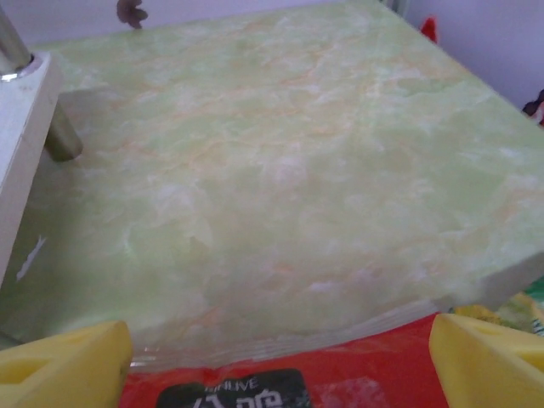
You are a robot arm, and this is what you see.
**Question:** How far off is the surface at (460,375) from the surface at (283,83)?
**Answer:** 0.268 m

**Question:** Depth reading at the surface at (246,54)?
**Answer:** 0.333 m

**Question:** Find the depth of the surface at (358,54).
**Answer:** 0.329 m

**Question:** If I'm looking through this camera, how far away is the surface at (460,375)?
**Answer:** 0.079 m

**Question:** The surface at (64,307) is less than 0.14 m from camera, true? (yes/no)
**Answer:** No

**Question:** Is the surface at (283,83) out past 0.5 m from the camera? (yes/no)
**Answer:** No

